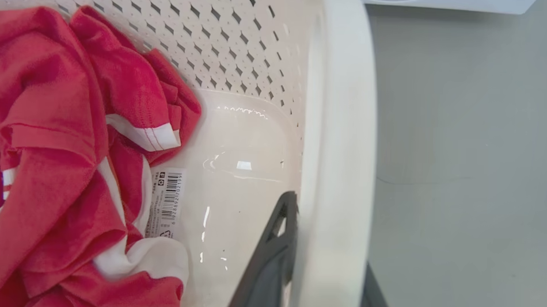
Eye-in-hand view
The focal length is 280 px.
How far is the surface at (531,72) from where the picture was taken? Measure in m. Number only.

0.184

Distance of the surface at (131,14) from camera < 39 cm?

Yes.

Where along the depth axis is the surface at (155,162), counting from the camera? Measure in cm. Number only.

20.4

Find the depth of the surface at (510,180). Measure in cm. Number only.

17.6

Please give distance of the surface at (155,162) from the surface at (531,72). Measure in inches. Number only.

11.0

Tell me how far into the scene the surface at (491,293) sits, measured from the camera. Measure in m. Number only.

0.167

